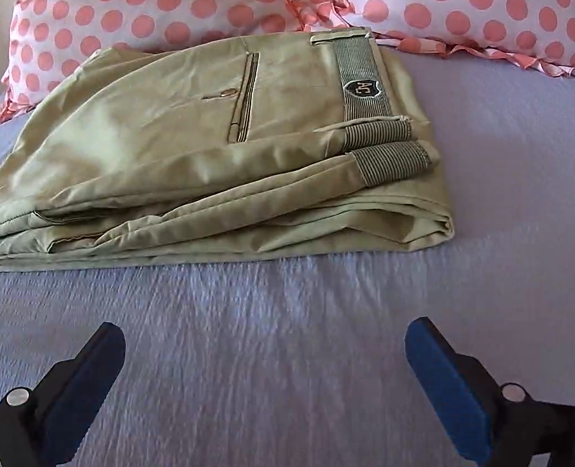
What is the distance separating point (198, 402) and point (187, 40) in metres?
0.35

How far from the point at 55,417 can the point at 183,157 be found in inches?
5.04

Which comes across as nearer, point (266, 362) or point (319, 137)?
point (266, 362)

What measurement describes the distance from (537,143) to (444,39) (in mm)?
157

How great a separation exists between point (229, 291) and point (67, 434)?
0.316ft

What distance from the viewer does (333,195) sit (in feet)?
0.50

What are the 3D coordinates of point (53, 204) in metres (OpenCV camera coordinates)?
(-0.121, -0.015, 0.146)

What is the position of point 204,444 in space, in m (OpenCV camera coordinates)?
(-0.030, 0.080, 0.107)

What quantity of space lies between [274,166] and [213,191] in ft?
0.10

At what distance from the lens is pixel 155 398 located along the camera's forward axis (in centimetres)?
11.9

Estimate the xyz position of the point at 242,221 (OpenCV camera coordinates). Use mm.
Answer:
(-21, -5, 153)

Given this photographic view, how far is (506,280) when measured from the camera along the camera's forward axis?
139 millimetres

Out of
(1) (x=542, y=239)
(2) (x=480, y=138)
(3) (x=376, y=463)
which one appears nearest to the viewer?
(3) (x=376, y=463)

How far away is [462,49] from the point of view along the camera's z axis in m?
0.30

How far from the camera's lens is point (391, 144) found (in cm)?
15.6

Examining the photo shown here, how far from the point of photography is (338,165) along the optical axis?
0.15 metres

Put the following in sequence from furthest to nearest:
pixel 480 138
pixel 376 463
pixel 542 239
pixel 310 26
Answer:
pixel 310 26
pixel 480 138
pixel 542 239
pixel 376 463

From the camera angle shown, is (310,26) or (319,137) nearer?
(319,137)

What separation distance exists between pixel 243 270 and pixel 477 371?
109 mm

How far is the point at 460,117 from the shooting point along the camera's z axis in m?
0.22

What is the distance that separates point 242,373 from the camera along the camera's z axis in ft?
0.41

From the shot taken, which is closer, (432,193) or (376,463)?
(376,463)

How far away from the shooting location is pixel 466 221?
0.532ft
